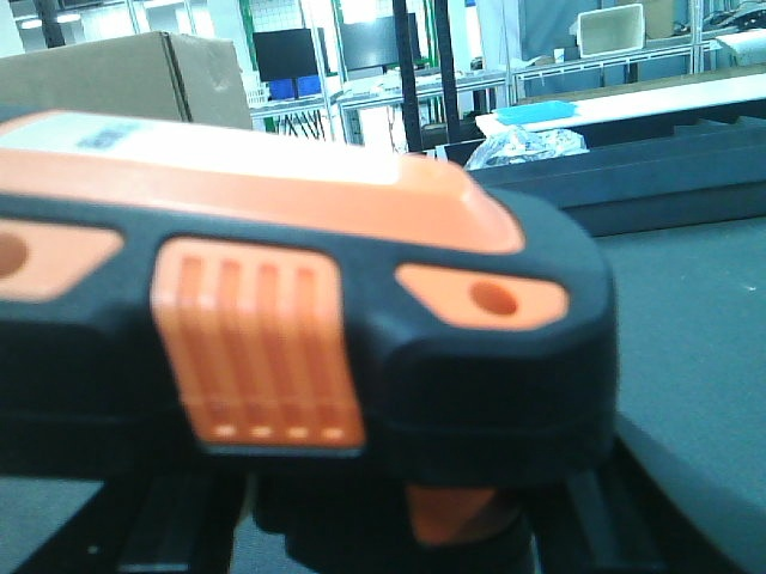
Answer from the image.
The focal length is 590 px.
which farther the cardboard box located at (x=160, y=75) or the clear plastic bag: the clear plastic bag
